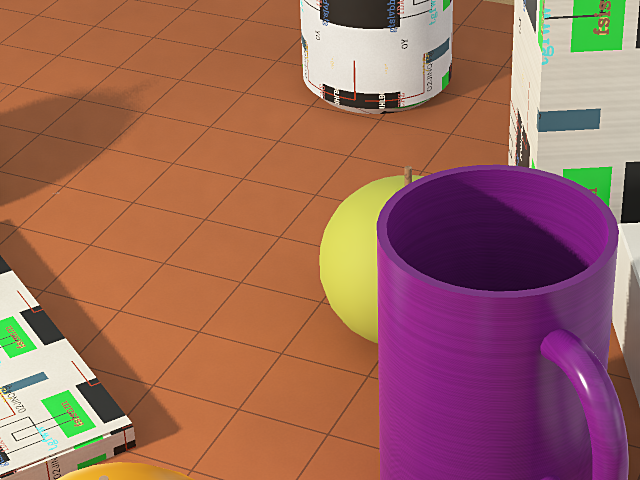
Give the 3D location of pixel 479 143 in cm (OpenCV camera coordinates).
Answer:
(7.0, -4.3, 71.5)

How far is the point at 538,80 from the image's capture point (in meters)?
0.572

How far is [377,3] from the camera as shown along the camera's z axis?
70.2cm

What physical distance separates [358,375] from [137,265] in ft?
0.372

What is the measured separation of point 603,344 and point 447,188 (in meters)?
0.070

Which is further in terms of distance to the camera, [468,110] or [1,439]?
[468,110]

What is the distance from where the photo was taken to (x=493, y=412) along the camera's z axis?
47.4 centimetres

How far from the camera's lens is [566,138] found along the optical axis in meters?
0.581

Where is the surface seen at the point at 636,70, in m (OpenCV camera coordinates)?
(0.111, -0.059, 0.567)

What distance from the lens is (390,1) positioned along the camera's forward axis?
0.702 m

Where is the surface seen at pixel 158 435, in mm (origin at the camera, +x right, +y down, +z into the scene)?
(-56, 67, 558)

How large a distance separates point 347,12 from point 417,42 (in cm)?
3.5

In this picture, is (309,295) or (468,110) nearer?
(309,295)

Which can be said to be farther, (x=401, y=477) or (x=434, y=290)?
(x=401, y=477)

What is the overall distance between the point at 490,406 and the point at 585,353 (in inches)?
1.49

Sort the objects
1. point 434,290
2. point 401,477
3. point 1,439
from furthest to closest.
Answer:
1. point 1,439
2. point 401,477
3. point 434,290

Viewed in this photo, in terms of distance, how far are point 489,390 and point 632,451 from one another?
0.097 metres

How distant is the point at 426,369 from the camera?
1.558 feet

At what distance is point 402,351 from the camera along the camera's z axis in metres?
0.480

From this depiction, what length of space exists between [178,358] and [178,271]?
0.184ft

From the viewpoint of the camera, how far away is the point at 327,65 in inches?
28.69

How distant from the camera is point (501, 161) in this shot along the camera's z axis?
0.702 meters

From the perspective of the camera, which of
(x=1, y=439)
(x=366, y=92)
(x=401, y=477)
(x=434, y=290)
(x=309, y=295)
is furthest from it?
(x=366, y=92)
